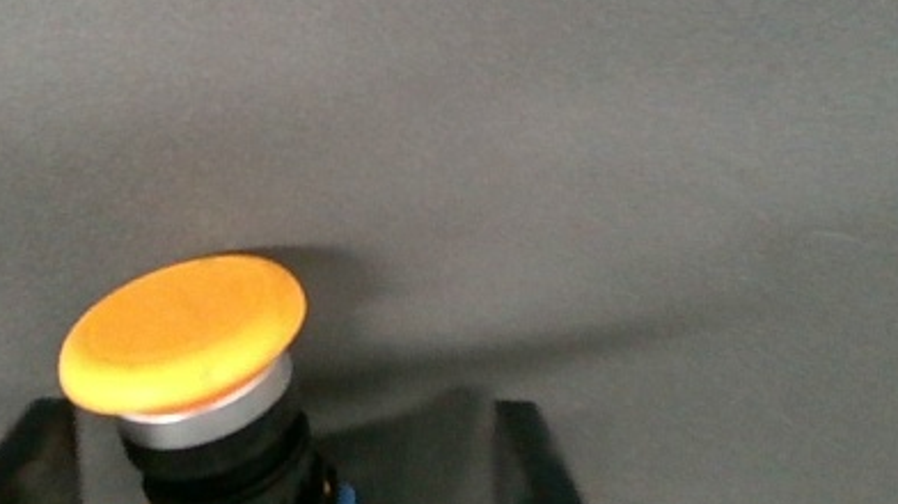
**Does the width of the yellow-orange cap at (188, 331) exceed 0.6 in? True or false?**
True

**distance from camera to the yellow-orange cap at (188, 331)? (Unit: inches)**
~5.5 in

